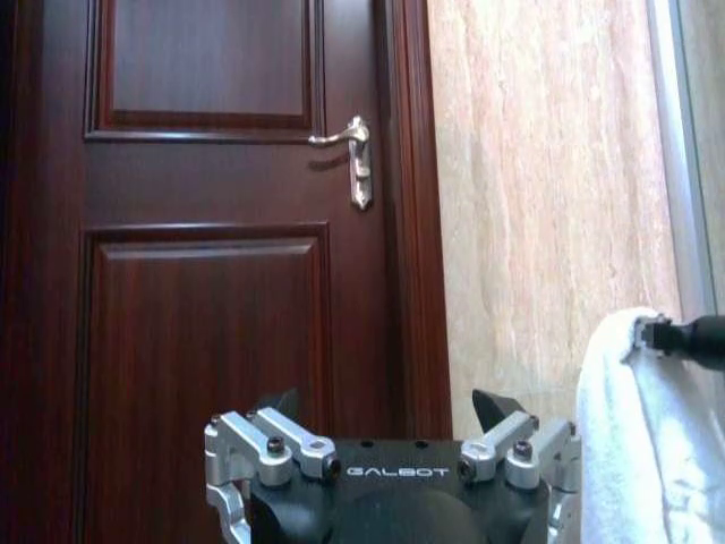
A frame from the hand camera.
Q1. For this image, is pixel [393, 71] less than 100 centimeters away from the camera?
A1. yes

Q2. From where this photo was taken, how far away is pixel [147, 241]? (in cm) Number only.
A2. 67.4

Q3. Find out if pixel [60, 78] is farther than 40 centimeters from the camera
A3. yes

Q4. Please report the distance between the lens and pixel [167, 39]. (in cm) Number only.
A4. 72.2

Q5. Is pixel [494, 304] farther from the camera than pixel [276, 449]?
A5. yes

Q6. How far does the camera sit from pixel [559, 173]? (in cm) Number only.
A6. 71.4

